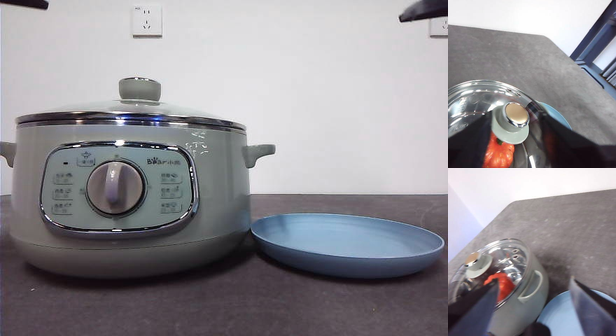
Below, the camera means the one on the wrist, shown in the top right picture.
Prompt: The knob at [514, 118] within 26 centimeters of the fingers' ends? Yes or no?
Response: Yes.

